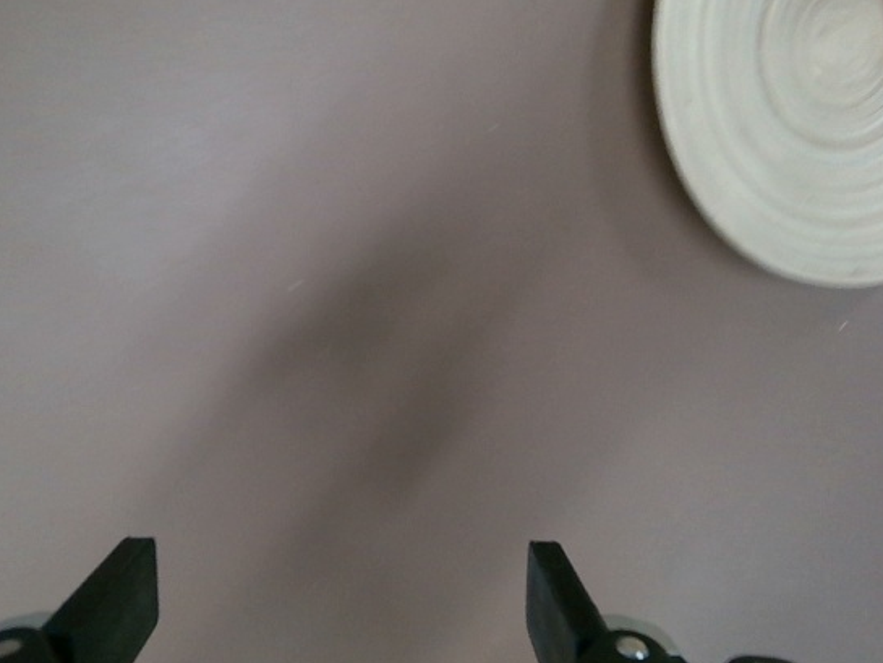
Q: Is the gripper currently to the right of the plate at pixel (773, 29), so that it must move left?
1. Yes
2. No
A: 2. No
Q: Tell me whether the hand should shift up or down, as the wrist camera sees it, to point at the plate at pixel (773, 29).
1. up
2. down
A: 1. up
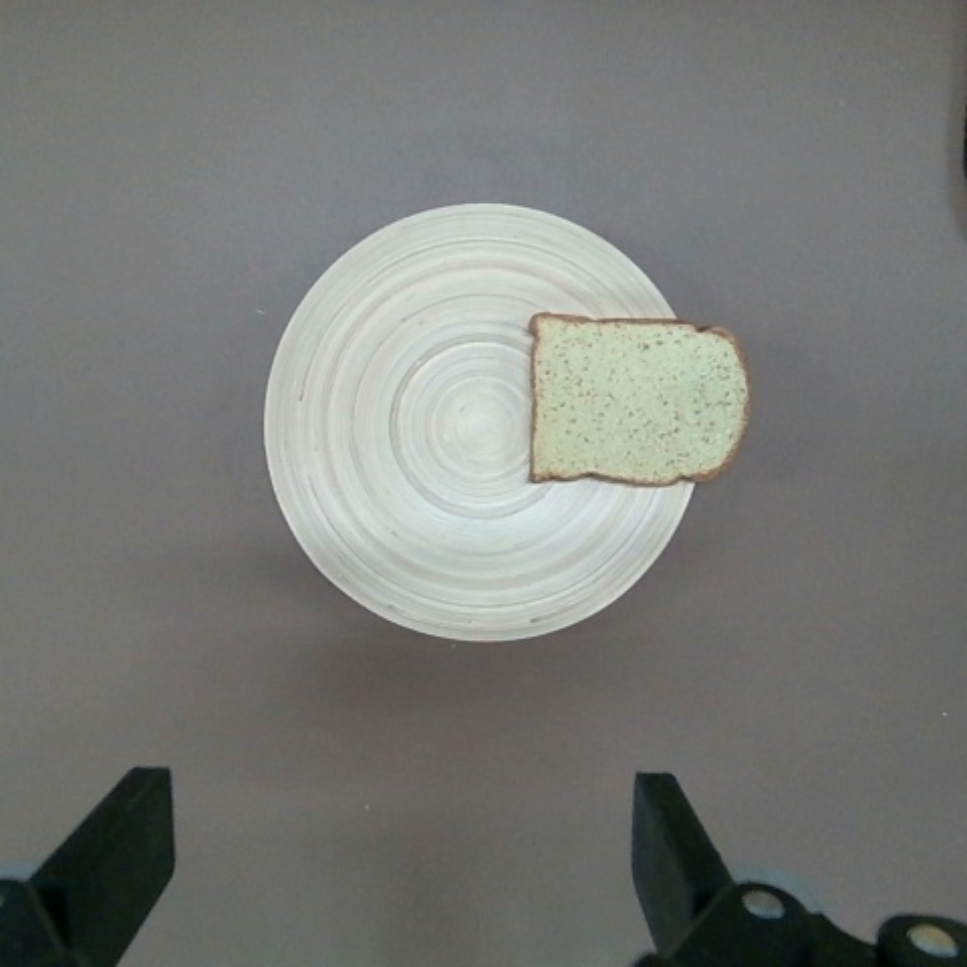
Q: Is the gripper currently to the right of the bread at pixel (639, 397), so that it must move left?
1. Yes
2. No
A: 2. No
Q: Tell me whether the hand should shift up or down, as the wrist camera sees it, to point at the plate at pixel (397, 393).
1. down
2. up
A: 2. up
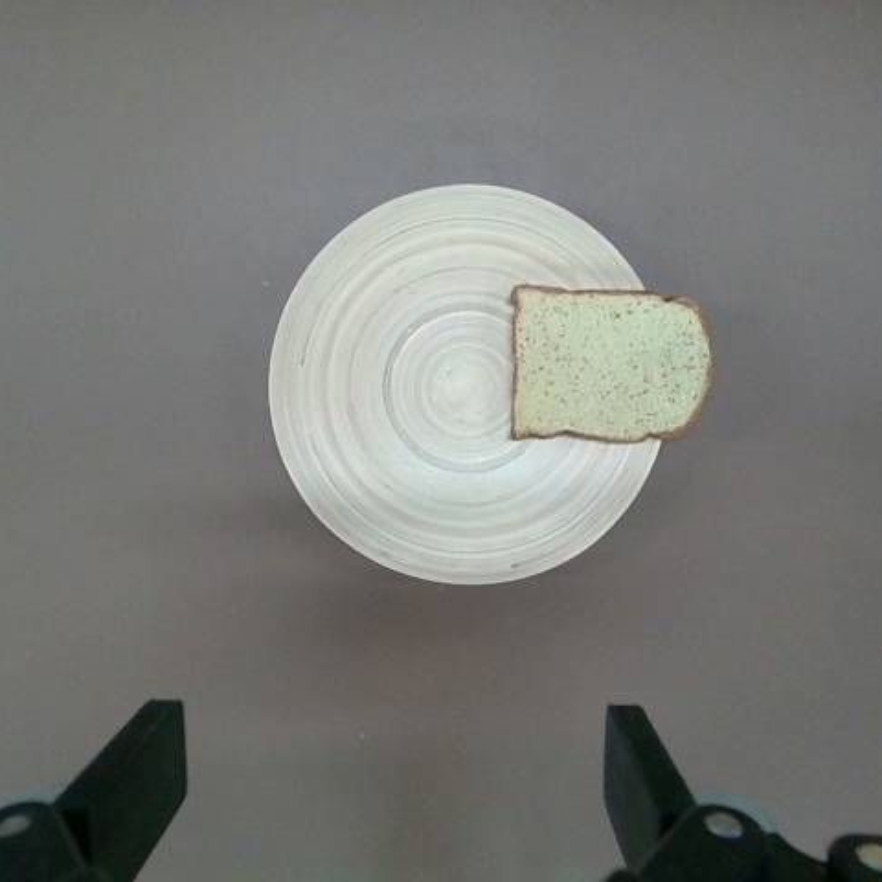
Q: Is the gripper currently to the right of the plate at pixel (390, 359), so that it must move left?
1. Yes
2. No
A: 1. Yes
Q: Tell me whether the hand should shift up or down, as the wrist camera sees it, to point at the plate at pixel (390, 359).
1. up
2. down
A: 1. up
